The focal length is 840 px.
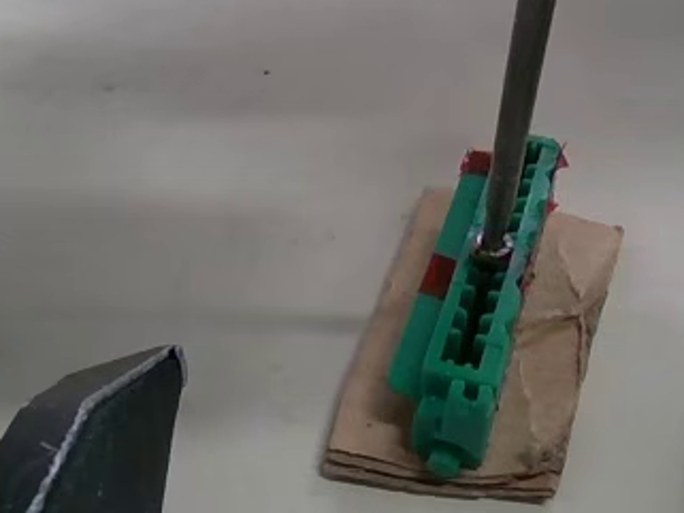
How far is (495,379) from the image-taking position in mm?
92

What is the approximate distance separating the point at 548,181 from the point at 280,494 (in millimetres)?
54

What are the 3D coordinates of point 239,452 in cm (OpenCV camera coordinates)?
(-1.3, 2.4, 10.3)

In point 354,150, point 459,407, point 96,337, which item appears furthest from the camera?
point 354,150

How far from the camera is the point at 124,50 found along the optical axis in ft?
0.552

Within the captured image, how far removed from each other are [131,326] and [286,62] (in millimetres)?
68

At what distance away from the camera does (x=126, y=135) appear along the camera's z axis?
0.148 m

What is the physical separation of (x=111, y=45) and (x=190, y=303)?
72 millimetres

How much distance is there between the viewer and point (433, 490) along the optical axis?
0.318 feet

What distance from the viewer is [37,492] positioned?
0.215 ft

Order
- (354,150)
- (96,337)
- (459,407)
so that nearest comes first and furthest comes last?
(459,407), (96,337), (354,150)

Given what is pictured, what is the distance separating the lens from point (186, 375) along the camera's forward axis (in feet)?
0.362

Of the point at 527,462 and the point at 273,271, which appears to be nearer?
the point at 527,462

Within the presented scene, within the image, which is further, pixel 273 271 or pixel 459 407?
pixel 273 271

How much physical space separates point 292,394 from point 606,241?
5.2cm

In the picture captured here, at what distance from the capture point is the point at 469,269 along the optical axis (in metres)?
0.102

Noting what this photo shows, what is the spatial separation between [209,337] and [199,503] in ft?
0.084

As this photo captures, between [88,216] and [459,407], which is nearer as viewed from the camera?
[459,407]

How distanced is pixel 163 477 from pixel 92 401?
0.069 ft

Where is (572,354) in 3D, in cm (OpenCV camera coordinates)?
(3.0, 1.3, 10.7)

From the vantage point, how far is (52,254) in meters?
0.128

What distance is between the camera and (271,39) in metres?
0.170

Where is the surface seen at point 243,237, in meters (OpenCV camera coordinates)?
(-0.015, -0.003, 0.129)
